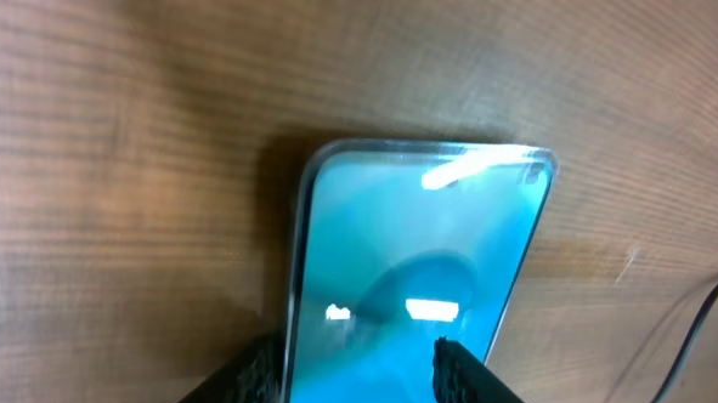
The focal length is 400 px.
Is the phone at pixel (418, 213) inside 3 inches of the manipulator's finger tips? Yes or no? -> Yes.
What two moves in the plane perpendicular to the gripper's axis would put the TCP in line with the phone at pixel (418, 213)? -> 0.5 inches right / 1.4 inches up.
